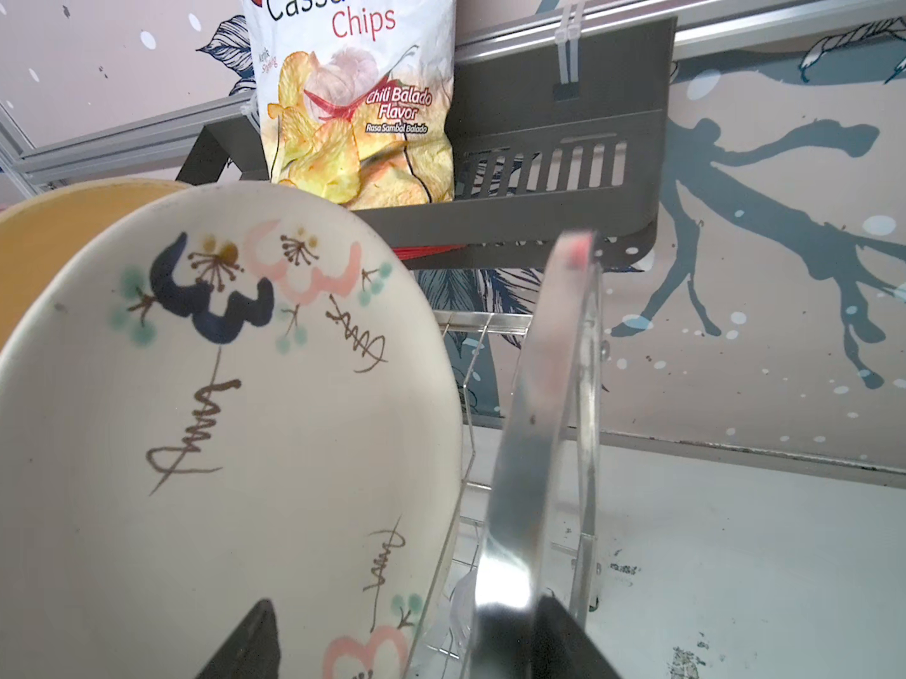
For alignment with the cream plate @ [212, 447], what lateral step should the arm take, in centimeters? Positive means right.
Answer: -6.4
how far ahead along the gripper direction is the cream plate @ [212, 447]
[centimeters]
Answer: 5.8
